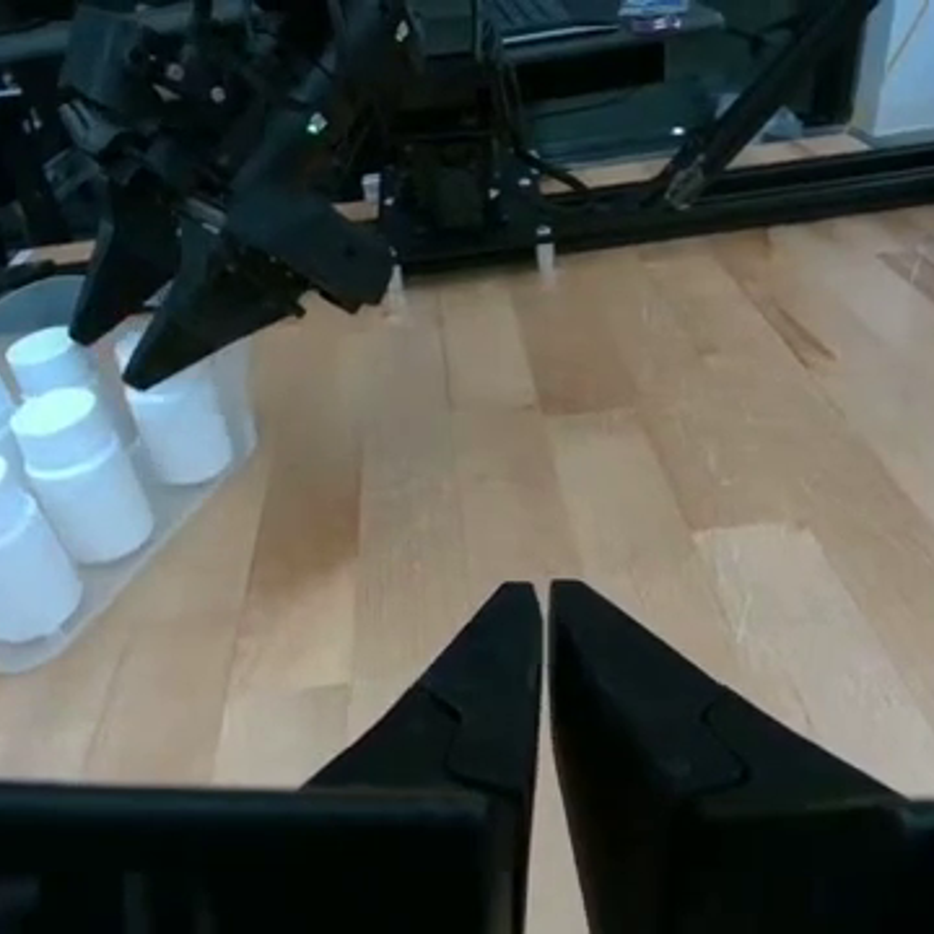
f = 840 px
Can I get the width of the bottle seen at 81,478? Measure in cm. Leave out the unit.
4.0
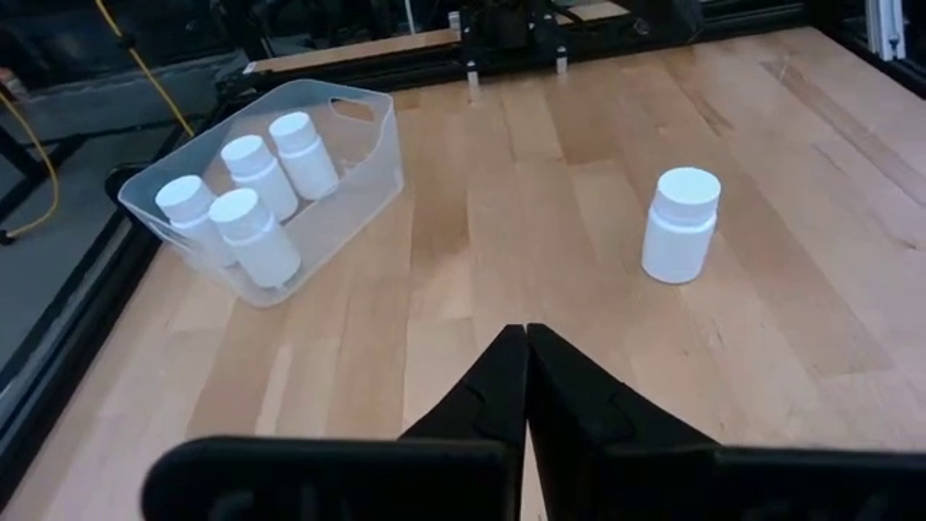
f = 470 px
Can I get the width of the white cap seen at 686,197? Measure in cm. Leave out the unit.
3.4
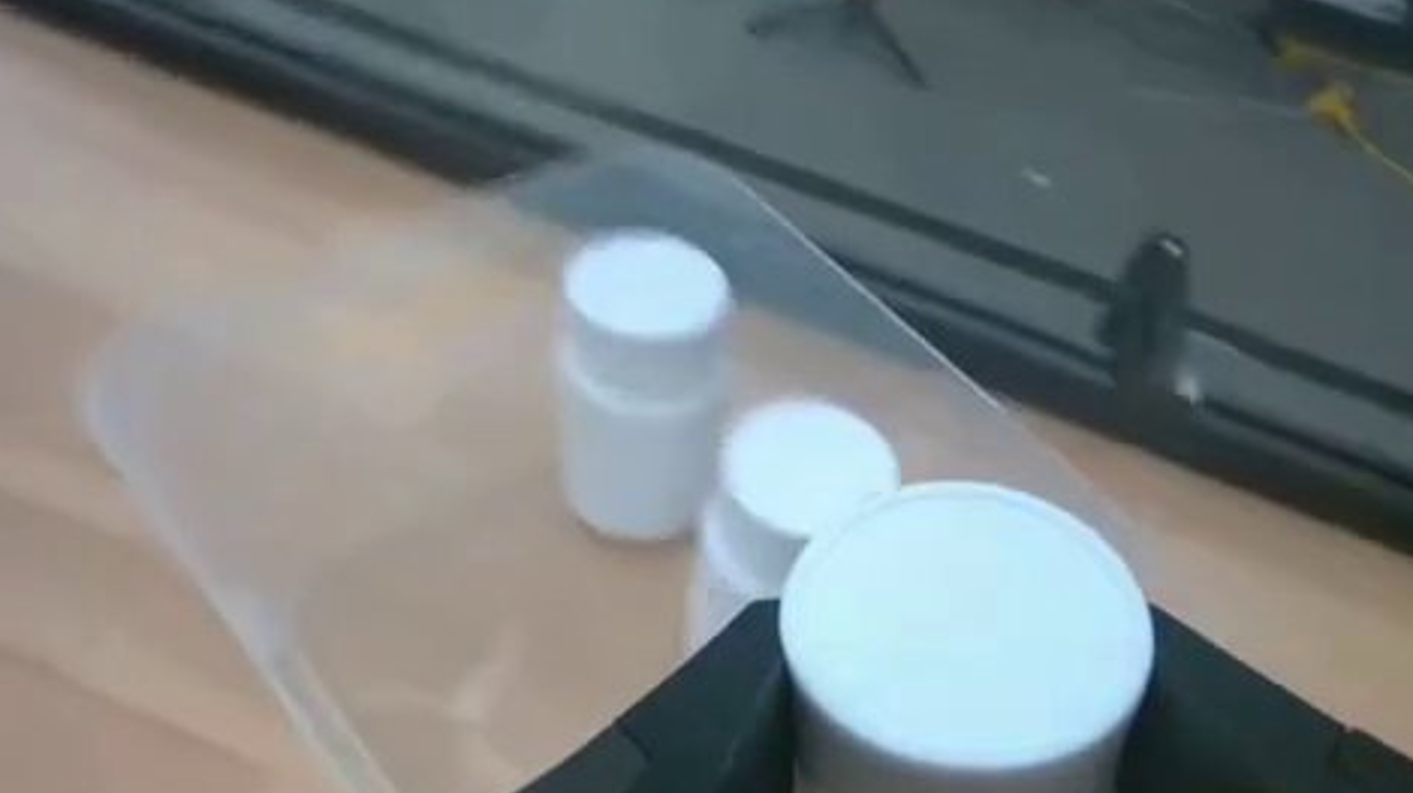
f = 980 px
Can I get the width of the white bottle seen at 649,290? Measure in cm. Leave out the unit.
3.9
